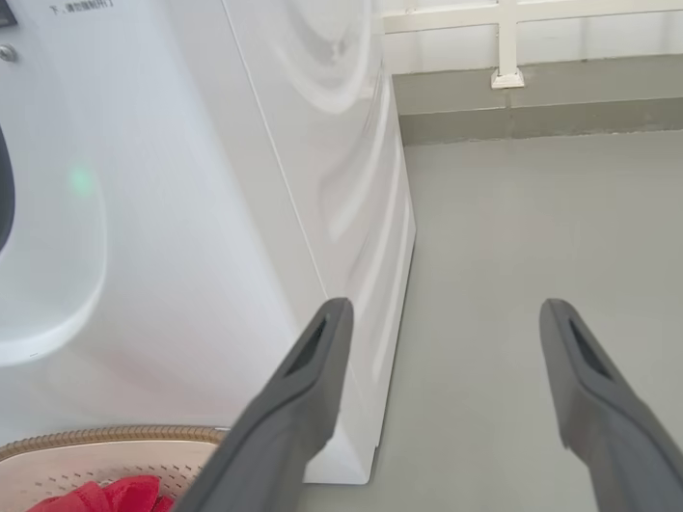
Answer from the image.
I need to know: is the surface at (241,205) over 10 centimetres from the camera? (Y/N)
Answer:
Y.
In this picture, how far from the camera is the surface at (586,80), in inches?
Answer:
39.6
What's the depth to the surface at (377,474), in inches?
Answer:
19.3
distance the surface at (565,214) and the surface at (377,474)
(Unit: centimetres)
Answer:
52.7
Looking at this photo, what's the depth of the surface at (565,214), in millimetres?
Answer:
760
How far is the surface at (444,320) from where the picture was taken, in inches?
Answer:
25.1
